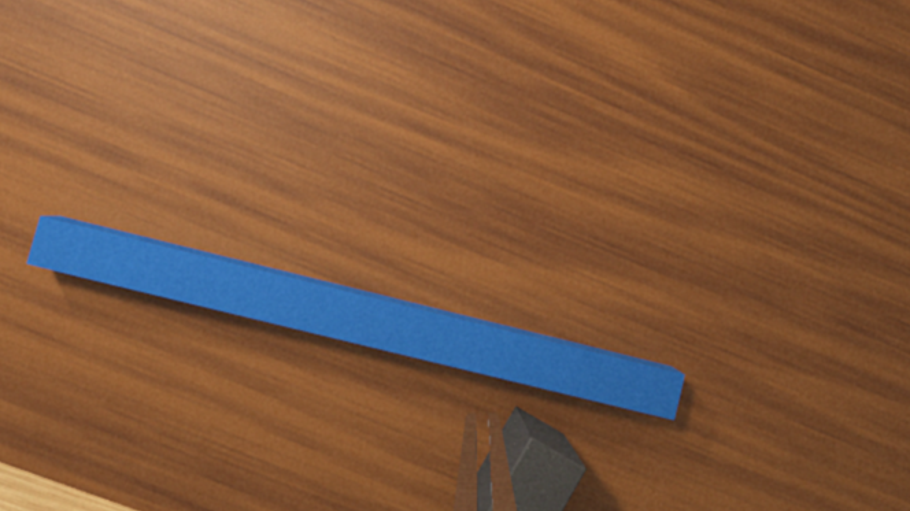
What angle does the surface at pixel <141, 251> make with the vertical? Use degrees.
90

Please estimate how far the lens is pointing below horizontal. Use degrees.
85

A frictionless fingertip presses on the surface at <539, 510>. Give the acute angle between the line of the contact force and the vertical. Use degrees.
0

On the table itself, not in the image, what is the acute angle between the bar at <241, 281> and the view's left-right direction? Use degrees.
14

